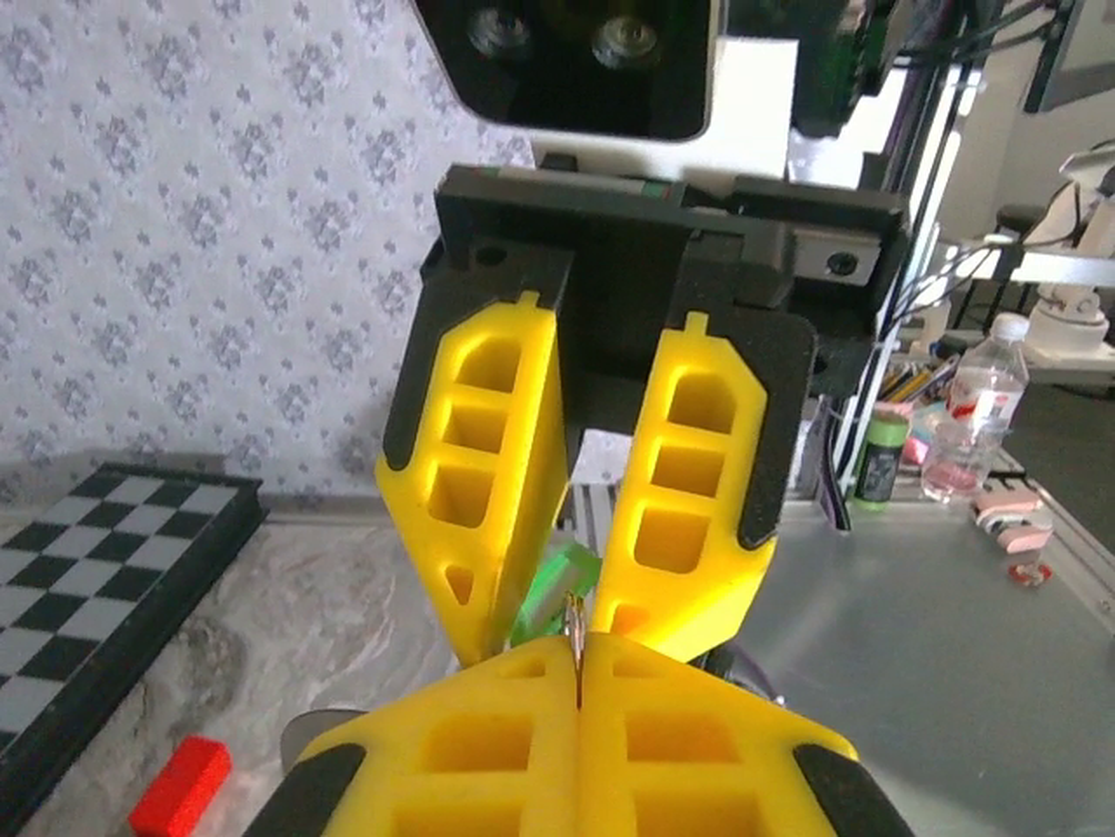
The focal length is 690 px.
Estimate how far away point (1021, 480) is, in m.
0.86
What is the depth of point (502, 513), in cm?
11.2
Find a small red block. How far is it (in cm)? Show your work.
Pixel: (180, 785)
Edges: (158, 775), (206, 808)
Span in pixels = √((206 - 158)² + (808 - 775)²) = 58 px
Actual span ≈ 3.8 cm
Depth = focal length × actual span / span in pixels = 690 × 3.8 / 58 = 45.2 cm
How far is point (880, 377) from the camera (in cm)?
72.0
